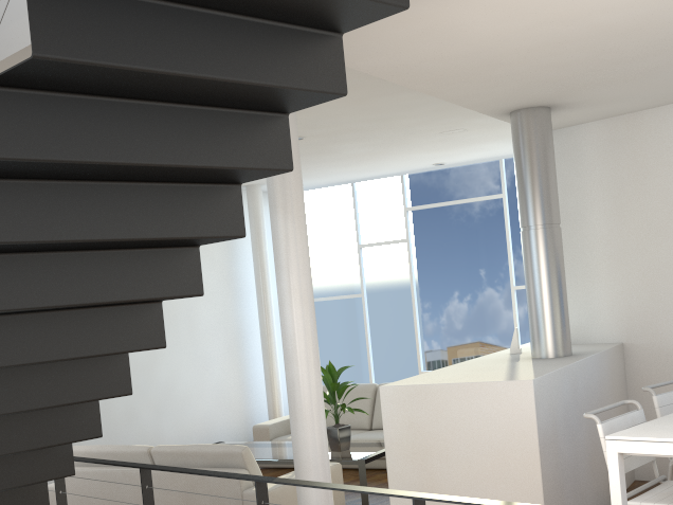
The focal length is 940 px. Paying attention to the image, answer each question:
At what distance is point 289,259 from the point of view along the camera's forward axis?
3813 mm

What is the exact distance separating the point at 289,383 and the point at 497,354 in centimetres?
222

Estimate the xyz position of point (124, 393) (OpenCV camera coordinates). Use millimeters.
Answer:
(-776, 515, 3406)

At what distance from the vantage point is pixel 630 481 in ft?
18.1

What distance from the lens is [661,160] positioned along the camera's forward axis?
18.0ft

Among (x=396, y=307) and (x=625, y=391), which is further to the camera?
(x=396, y=307)

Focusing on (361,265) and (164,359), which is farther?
(361,265)

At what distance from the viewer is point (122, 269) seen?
2.89 meters

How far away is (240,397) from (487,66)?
536 cm

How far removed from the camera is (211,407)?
8320 mm

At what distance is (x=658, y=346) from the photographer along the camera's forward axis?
551cm

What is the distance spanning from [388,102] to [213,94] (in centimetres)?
330

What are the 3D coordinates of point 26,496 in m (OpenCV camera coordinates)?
(-1.29, 1.02, 3.86)

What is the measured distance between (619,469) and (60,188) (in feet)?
6.52

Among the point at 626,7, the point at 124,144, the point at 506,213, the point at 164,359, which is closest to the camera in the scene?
the point at 124,144

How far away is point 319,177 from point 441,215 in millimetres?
1251

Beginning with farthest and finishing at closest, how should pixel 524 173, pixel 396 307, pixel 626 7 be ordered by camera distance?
pixel 396 307
pixel 524 173
pixel 626 7

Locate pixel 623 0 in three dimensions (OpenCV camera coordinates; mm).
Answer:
(985, -860, 3289)

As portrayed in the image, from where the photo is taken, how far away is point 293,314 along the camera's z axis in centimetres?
380

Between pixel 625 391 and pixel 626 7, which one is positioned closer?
pixel 626 7

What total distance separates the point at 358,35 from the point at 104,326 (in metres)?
1.35

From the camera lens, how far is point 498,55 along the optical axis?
12.8 ft

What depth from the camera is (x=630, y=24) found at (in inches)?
142
